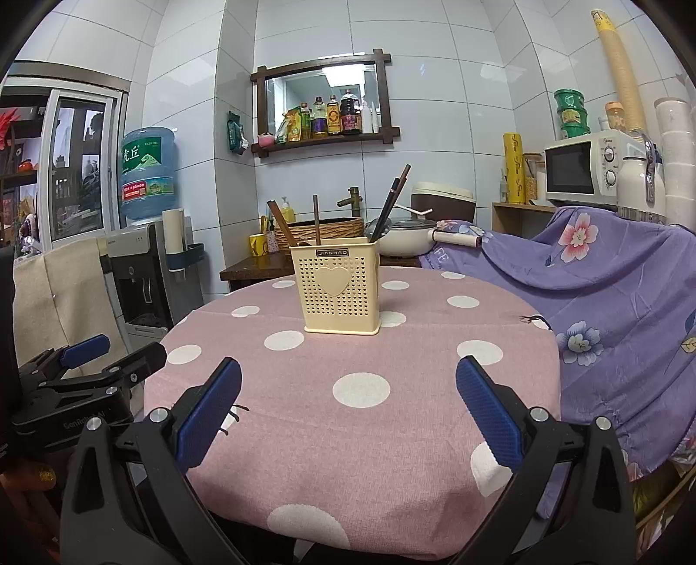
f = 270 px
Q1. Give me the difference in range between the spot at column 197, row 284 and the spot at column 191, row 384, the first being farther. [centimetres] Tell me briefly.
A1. That's about 76.9 centimeters.

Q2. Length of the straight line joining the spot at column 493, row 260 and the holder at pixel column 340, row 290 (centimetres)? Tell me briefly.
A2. approx 61.4 centimeters

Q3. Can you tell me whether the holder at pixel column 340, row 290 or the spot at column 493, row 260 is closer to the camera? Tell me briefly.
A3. Pretty sure it's the holder at pixel column 340, row 290.

